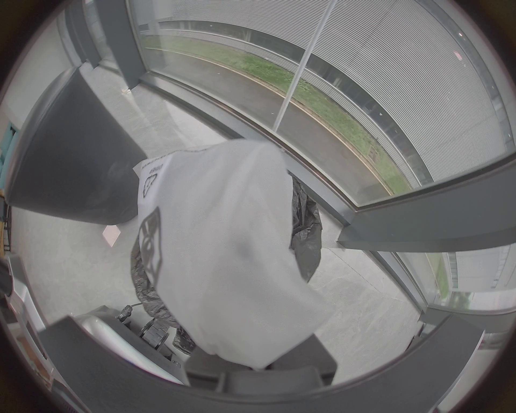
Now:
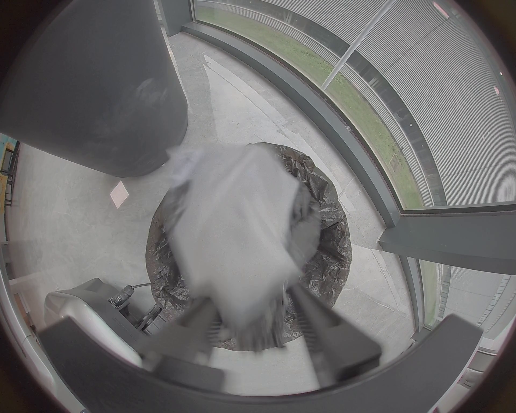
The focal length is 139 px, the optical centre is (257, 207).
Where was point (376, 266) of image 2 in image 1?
[341, 263]
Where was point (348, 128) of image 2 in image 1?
[283, 149]
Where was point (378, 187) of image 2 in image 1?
[322, 194]
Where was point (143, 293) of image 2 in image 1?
[141, 313]
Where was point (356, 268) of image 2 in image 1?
[318, 269]
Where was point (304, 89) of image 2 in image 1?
[240, 125]
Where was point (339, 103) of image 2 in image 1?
[271, 129]
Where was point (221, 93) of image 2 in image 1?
[176, 144]
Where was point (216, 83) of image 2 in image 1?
[171, 135]
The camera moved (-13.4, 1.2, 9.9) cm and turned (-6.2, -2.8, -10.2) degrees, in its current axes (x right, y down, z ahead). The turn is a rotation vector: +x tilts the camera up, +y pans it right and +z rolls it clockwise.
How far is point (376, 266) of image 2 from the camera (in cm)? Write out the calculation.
Match in image 1: (341, 263)
Lens distortion: too large to triangulate
Depth by eye ≈ 42.6 cm
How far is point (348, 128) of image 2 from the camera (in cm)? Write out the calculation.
Match in image 1: (283, 149)
Lens distortion: too large to triangulate
Depth by eye ≈ 36.8 cm
